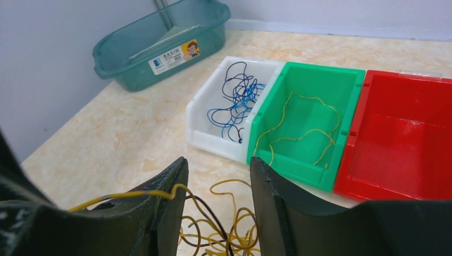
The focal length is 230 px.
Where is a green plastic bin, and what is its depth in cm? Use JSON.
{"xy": [311, 84], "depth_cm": 38.4}
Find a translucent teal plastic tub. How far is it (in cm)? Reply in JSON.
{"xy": [170, 53], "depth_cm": 54.2}
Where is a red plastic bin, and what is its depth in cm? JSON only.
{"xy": [396, 167], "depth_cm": 31.1}
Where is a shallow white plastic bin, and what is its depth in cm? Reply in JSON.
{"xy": [203, 132], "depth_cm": 40.9}
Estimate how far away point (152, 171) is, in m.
0.42
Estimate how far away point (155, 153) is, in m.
0.44
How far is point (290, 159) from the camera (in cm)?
31.1
